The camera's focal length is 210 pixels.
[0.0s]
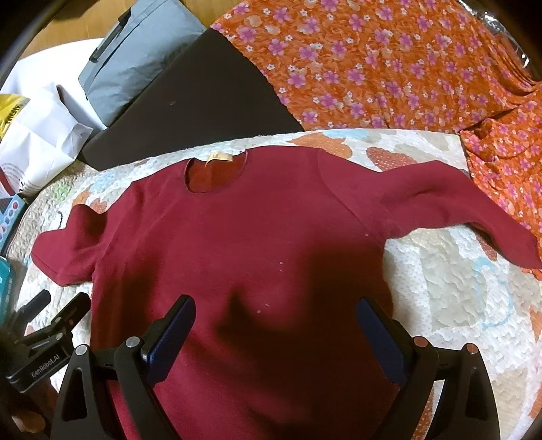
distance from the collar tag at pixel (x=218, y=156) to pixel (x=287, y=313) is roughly 25 centimeters
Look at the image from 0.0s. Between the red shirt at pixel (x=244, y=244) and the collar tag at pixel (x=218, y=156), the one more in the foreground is the red shirt.
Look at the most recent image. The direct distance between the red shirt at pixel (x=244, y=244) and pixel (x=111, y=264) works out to 19 centimeters.
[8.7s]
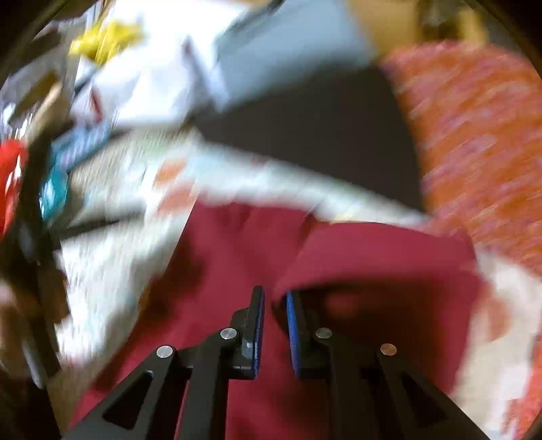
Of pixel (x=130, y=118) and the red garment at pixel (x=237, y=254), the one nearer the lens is the red garment at pixel (x=237, y=254).
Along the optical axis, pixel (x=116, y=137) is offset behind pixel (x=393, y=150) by 19 centimeters.
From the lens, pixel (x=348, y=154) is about 33 centimeters away.
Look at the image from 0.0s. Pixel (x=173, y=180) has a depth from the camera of 29 centimeters.
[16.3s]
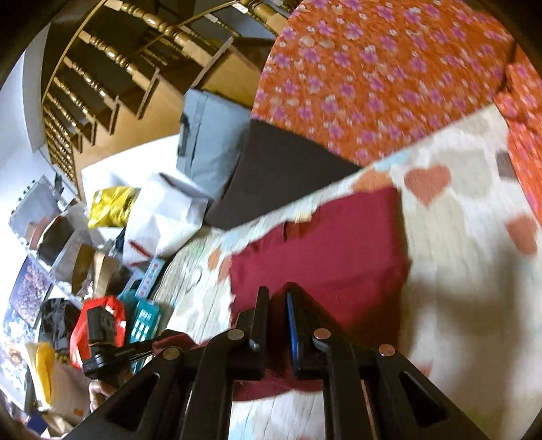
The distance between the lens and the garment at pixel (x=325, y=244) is 35 centimeters.
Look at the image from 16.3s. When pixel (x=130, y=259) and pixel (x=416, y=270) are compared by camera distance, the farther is pixel (x=130, y=259).
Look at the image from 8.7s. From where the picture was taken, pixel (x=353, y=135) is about 30 centimeters away.
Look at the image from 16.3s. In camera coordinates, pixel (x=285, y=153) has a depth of 49 centimeters.
